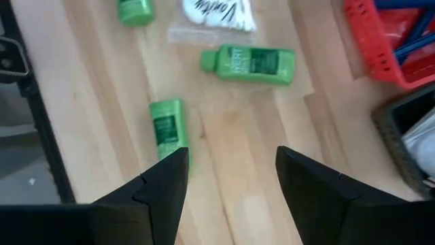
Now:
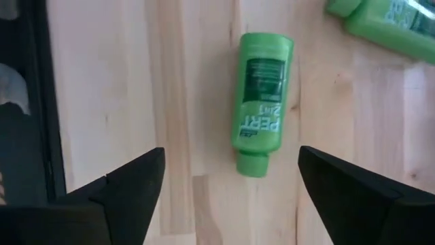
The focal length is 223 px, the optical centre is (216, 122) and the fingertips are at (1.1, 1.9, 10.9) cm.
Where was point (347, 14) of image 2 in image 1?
[213, 70]
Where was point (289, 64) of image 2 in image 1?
[181, 113]
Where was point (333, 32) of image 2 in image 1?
[214, 79]
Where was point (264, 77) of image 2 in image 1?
[164, 128]
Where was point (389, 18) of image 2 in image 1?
[234, 69]
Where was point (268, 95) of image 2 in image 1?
[169, 138]
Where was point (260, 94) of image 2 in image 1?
[165, 139]
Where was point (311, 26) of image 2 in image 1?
[199, 79]
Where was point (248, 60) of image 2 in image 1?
[154, 120]
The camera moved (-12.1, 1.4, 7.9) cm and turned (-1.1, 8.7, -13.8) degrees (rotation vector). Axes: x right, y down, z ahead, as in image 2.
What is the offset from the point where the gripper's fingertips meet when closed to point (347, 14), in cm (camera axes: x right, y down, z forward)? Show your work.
Match in image 1: (213, 70)
Lens distortion: small
Corrected for the turn = (213, 70) rotated by (1.1, -8.7, 13.8) degrees = (192, 62)
Parallax in x = 192 - 347 = -155 px
Pixels from centre = 192 - 216 = -24 px
Depth = (focal length * move right - pixels from centre * move ahead) / parallax = (223 * (-12.1) - (-24) * 7.9) / (-155) = (-2698.3 - (-189.6)) / (-155) = -2508.7 / (-155) = 16.2 cm
Right of the camera = (x - centre x) * depth / focal length = (347 - 216) * 16.2 / 223 = 9.5 cm
Down from the camera = (y - centre y) * depth / focal length = (14 - 122) * 16.2 / 223 = -7.8 cm
Offset = (right, down, depth) - fingertips = (9.5, -7.8, 16.2) - (1.1, 1.9, 10.9) = (8.4, -9.7, 5.3) cm
Would the fingertips close on that exact spot? no
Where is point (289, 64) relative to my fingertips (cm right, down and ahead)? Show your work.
Match in image 1: (181, 113)
Lens distortion: small
Corrected for the turn = (181, 113) rotated by (1.1, -8.7, 13.8) degrees = (149, 96)
Parallax in x = 149 - 289 = -140 px
Pixels from centre = 149 - 216 = -67 px
Depth = (focal length * move right - pixels from centre * move ahead) / parallax = (223 * (-12.1) - (-67) * 7.9) / (-140) = (-2698.3 - (-529.3)) / (-140) = -2169 / (-140) = 15.5 cm
Right of the camera = (x - centre x) * depth / focal length = (289 - 216) * 15.5 / 223 = 5.1 cm
Down from the camera = (y - centre y) * depth / focal length = (64 - 122) * 15.5 / 223 = -4.0 cm
Offset = (right, down, depth) - fingertips = (5.1, -4.0, 15.5) - (1.1, 1.9, 10.9) = (4.0, -5.9, 4.6) cm
Would the fingertips close on that exact spot? no
